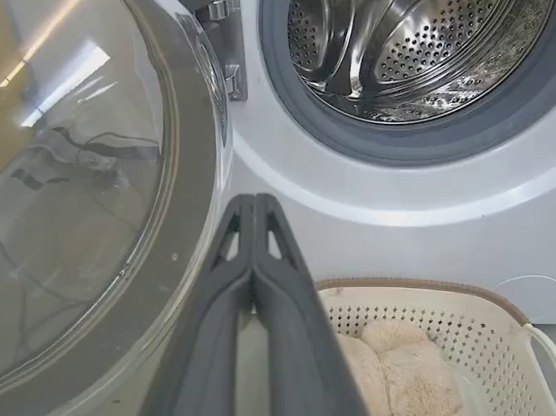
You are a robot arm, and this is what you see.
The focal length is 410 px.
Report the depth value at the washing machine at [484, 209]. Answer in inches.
roughly 20.4 inches
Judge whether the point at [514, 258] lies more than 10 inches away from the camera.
yes
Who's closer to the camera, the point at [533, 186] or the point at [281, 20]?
the point at [281, 20]
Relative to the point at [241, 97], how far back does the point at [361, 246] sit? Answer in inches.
roughly 4.5 inches
